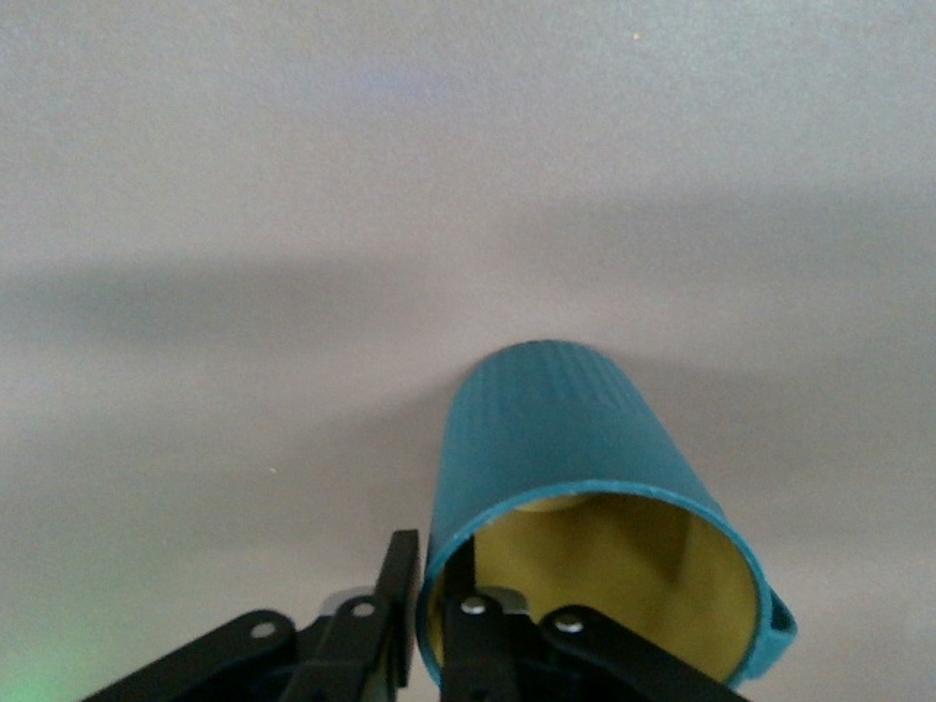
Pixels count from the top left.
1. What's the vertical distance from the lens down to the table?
Approximately 201 mm.
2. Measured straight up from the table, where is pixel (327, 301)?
Approximately 0 mm.
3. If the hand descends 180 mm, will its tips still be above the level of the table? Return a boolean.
False.
